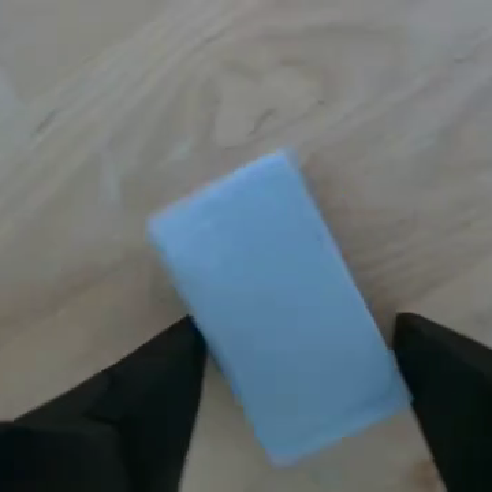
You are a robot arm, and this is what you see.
### What does the light-blue block measure across? Tell me briefly.
Around 3 cm across.

### How long is the light-blue block in actual size? Answer in a sentence.
It measures roughly 6 cm.

